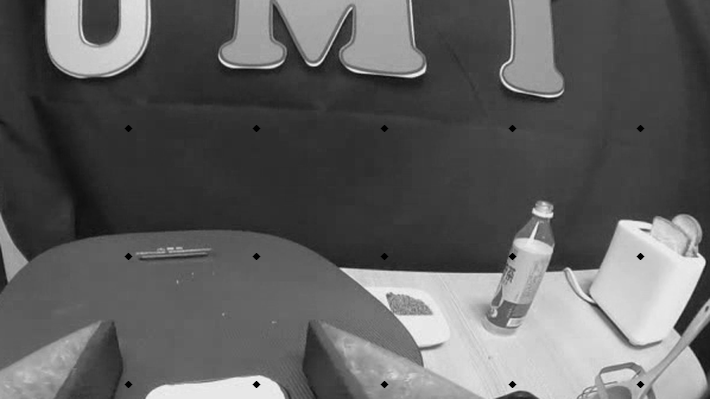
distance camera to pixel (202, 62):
585 millimetres
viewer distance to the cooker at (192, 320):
165 millimetres
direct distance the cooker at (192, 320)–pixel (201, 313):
8 millimetres
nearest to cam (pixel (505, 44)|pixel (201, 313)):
pixel (201, 313)
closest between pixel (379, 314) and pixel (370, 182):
pixel (379, 314)
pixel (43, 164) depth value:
702 millimetres
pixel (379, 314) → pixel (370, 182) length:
499 millimetres
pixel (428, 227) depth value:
724 millimetres
